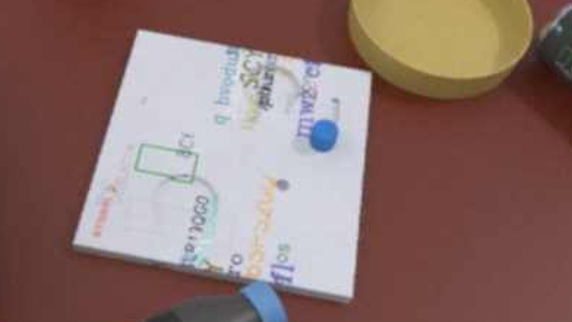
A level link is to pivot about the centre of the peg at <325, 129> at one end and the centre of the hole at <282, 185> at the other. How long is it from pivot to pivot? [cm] 4.3 cm
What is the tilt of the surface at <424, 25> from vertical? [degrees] 90 degrees
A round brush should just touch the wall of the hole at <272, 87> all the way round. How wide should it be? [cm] 3.9 cm
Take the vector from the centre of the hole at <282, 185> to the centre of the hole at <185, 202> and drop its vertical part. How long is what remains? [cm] 6.1 cm
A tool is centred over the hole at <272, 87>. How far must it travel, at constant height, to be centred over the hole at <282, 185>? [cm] 7.6 cm
